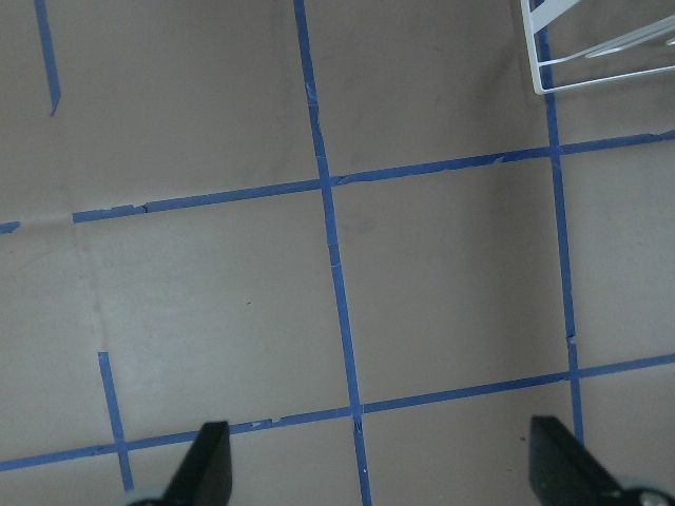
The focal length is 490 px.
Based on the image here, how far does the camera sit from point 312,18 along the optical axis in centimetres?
47.6

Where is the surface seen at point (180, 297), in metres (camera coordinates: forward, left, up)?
(0.496, 0.160, -0.045)

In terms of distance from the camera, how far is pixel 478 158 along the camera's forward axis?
499 mm

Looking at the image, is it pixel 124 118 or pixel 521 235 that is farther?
pixel 521 235

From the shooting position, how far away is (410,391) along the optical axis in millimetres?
520

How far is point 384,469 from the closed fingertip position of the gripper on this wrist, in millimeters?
408

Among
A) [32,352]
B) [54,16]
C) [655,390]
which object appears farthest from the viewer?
[655,390]

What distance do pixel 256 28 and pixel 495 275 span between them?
34.4 cm

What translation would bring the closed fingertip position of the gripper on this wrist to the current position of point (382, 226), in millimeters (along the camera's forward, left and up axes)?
(340, -32, 85)

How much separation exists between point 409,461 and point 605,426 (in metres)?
0.22

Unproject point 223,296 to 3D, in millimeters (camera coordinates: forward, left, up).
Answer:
(498, 118, -44)

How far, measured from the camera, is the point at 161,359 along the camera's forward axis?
501 mm

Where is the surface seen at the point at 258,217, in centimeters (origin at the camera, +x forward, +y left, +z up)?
(49.2, 8.1, 3.6)

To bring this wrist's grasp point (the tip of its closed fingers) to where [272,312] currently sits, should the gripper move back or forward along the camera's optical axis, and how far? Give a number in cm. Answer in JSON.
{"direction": "forward", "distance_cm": 34.3}

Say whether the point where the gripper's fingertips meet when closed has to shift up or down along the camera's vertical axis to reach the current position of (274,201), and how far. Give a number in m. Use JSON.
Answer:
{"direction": "up", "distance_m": 0.109}

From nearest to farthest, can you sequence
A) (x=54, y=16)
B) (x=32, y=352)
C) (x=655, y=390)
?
(x=54, y=16) → (x=32, y=352) → (x=655, y=390)

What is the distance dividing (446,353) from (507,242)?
132 millimetres

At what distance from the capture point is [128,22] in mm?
467

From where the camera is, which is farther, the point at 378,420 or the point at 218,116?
the point at 378,420

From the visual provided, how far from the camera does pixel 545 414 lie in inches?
20.92

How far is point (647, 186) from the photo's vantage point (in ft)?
1.68

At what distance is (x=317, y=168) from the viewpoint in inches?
19.32

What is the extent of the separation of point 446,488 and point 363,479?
9.2 centimetres

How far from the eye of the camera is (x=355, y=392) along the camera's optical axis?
516mm

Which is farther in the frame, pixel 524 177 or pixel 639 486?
pixel 639 486

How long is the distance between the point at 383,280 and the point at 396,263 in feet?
0.07

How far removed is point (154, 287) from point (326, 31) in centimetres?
30.5
